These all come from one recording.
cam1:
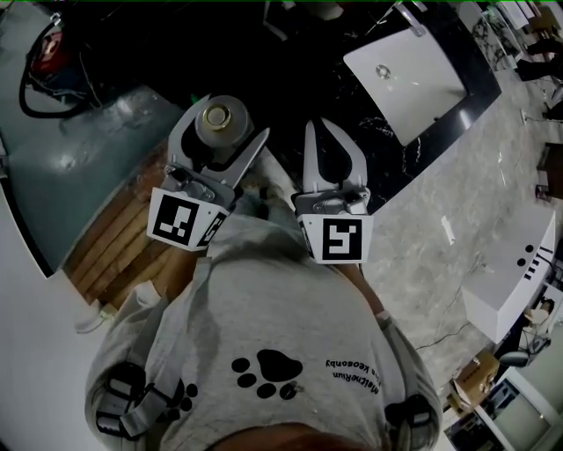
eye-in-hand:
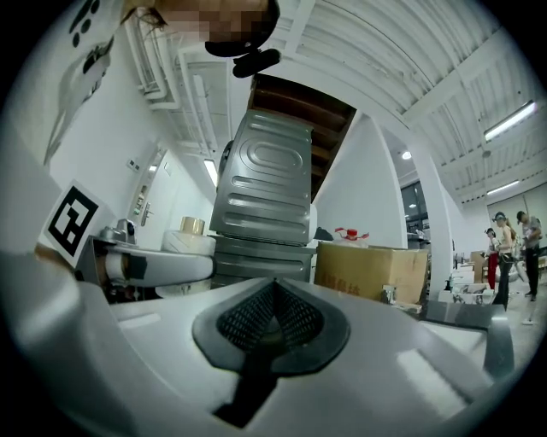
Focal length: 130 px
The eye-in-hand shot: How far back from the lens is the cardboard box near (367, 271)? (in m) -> Approx. 0.48 m.
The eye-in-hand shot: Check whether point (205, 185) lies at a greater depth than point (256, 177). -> Yes.
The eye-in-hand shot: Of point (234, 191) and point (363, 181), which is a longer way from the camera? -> Point (363, 181).
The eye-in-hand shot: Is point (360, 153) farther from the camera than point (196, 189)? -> No.
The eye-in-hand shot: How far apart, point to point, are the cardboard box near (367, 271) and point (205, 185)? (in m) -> Approx. 3.96 m.
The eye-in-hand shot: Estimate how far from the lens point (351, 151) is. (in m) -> Approx. 1.38 m.
